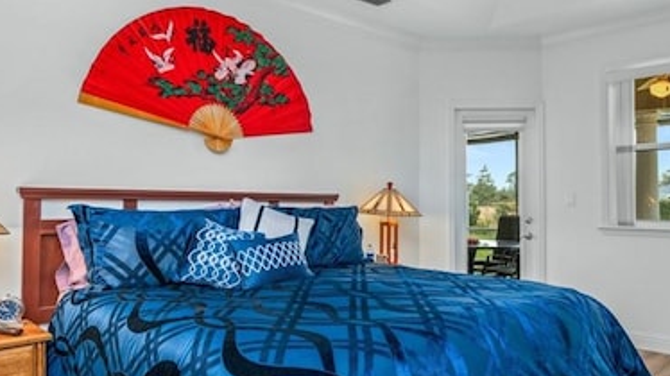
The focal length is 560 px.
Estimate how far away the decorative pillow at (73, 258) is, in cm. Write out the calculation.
Endpoints: (60, 222), (75, 289)
Physical span ≈ 34.2 cm
Apparent span = √((75 − 60)² + (289 − 222)²) = 69 px
Distance = focal length × physical span / apparent span = 560 × 34.2 / 69 = 277.6 cm
